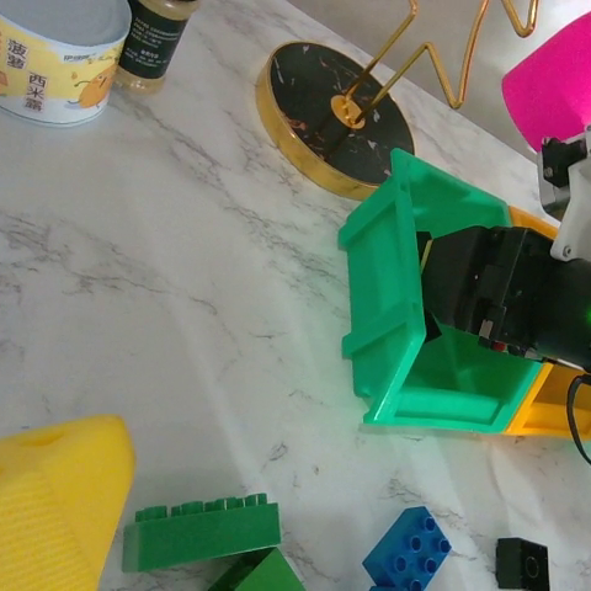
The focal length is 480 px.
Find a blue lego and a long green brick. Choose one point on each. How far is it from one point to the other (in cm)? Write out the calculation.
Blue lego: at (404, 560), depth ≈ 27.3 cm
Long green brick: at (232, 526), depth ≈ 21.9 cm
Gap in the image plane ≈ 9.5 cm
Depth gap = 27.3 - 21.9 = 5.4 cm
Total distance = √(gap in the image plane² + depth gap²) = √(9.5² + 5.4²) = 10.9 cm
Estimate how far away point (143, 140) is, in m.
0.309
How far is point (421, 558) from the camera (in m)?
0.283
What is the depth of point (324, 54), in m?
0.432
